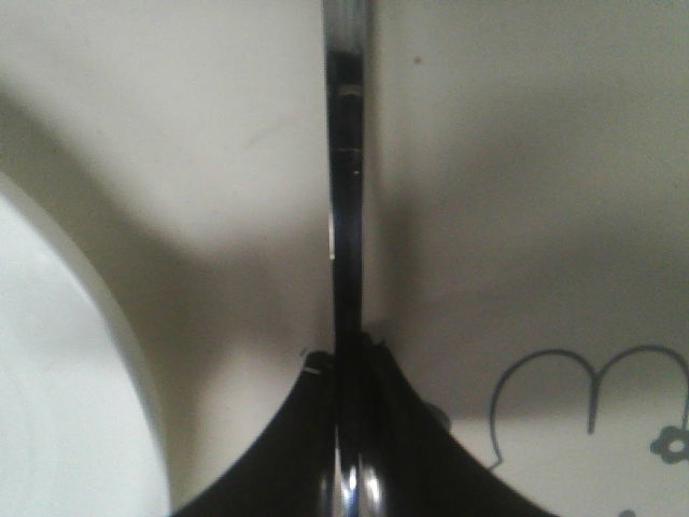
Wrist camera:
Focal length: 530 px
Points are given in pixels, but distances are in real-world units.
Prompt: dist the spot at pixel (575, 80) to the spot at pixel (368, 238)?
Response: About 2.1 inches

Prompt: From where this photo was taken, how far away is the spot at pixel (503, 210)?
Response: About 4.6 inches

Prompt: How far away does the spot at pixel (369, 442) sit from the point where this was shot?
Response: About 3.8 inches

